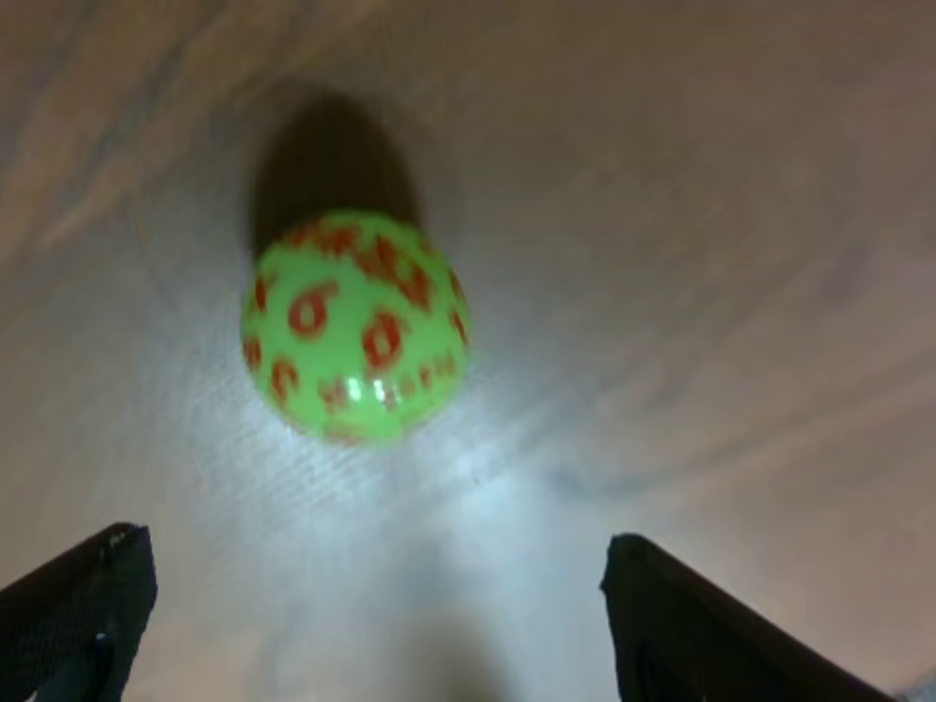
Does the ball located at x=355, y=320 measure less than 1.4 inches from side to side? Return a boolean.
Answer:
False
